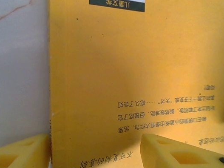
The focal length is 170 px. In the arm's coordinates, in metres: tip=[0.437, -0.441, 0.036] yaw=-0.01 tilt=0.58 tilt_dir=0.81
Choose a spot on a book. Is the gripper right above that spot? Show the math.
Book: pixel (126, 76)
Where the gripper would land: (95, 142)
Gap right in the picture ≈ 0.020 m
Gap up in the picture ≈ 0.037 m
Picture right, in the arm's axes = (cos(yaw), sin(yaw)) = (cos(-0.01), sin(-0.01)) = (1.000, -0.010)
Picture up, in the arm's axes = (-sin(yaw), cos(yaw)) = (0.010, 1.000)
Move = gap right × picture right + gap up × picture up = 0.020 × (1.000, -0.010) + 0.037 × (0.010, 1.000) = (0.020, 0.037) m
Goal = tip + move = (0.437, -0.441) + (0.020, 0.037) = (0.457, -0.404) m
Distance to move = √(0.020² + 0.037²) = 0.042 m
Lined up (within 0.02 m)? 0.042 ≥ 0.02, so no
